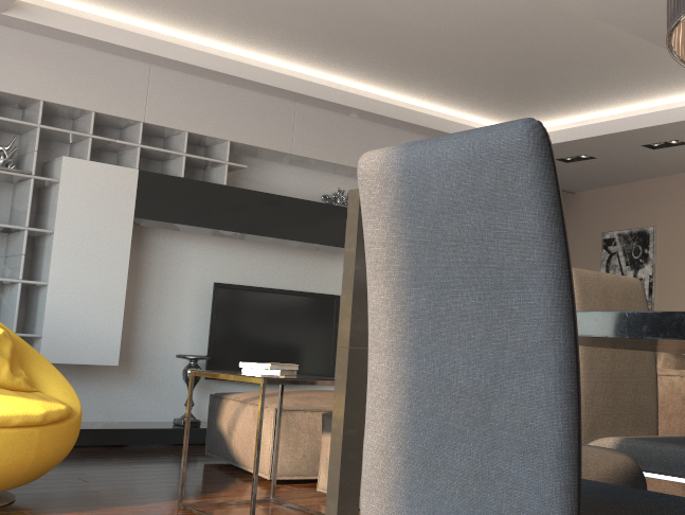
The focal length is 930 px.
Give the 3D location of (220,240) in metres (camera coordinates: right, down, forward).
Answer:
(-0.89, -0.13, 7.07)

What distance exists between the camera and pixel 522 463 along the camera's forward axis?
3.56 feet

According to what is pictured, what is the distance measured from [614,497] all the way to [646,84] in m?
5.63

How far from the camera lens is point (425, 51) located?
243 inches

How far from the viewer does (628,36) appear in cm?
553

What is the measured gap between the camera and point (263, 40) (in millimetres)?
6284

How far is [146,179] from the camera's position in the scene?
6351 mm

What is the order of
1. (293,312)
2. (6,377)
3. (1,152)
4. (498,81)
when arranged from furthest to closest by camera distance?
(293,312) > (498,81) > (1,152) > (6,377)

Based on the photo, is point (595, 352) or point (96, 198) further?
point (96, 198)

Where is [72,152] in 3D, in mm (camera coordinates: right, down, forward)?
(-1764, -699, 6384)

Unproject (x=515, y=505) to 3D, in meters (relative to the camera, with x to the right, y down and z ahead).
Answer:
(0.20, 0.29, 1.09)

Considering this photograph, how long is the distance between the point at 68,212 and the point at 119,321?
762 mm

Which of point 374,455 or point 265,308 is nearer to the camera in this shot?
point 374,455

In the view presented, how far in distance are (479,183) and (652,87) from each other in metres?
5.85

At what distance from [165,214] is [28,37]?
1.38 meters

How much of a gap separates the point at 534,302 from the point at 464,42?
5.10m

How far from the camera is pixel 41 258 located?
6134 millimetres

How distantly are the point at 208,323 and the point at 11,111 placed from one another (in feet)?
6.44

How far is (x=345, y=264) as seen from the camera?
344 cm

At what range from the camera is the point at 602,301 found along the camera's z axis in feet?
9.00

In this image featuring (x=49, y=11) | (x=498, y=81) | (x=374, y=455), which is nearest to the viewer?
(x=374, y=455)

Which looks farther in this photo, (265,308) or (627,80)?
(265,308)

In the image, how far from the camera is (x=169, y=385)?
22.3 ft
